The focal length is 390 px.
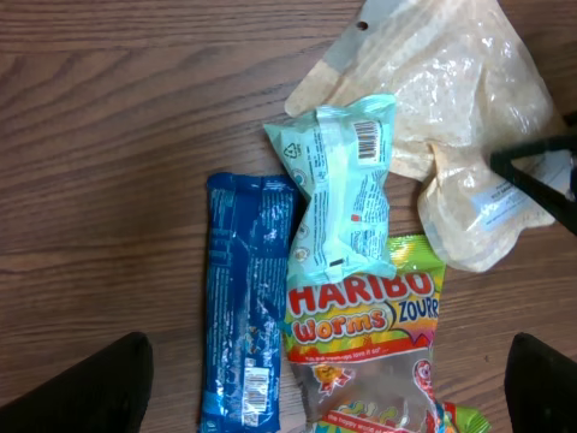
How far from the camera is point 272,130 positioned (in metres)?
0.252

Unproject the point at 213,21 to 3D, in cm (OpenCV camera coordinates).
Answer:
(-4.9, -13.0, 26.5)

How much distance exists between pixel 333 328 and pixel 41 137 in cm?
22.7

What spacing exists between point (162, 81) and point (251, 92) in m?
0.058

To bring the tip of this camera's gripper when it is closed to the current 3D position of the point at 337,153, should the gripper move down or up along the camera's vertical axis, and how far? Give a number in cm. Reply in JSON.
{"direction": "up", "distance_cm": 7.2}

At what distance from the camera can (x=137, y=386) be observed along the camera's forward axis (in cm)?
9.3

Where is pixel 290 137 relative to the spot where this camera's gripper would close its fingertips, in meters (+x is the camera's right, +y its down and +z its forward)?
(-0.006, -0.082, 0.146)

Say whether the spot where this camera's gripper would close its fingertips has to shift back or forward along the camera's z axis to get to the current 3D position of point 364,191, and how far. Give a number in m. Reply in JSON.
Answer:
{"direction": "forward", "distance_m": 0.159}

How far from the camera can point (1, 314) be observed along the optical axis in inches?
10.88

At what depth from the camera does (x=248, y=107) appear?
276mm

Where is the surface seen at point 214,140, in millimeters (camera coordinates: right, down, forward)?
(-50, -53, 276)

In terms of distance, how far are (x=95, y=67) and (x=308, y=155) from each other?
14.9cm

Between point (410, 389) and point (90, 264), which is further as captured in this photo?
point (90, 264)

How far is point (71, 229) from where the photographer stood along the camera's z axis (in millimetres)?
274

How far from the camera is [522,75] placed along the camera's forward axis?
0.266 m

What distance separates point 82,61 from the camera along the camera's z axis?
26.0 cm

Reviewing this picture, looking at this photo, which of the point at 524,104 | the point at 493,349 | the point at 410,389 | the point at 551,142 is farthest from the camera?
the point at 493,349

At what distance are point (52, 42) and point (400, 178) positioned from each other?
0.251 metres

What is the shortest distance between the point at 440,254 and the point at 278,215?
129 mm

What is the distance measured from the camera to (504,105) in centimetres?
26.5

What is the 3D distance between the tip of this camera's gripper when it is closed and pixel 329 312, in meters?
0.177

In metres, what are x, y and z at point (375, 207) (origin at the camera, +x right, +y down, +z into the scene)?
(0.059, -0.006, 0.260)

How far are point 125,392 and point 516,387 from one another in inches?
3.32

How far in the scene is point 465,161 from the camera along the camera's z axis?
0.269 metres

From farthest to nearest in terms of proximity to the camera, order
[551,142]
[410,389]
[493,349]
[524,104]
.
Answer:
[493,349] > [524,104] > [410,389] > [551,142]

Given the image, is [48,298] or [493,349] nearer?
[48,298]
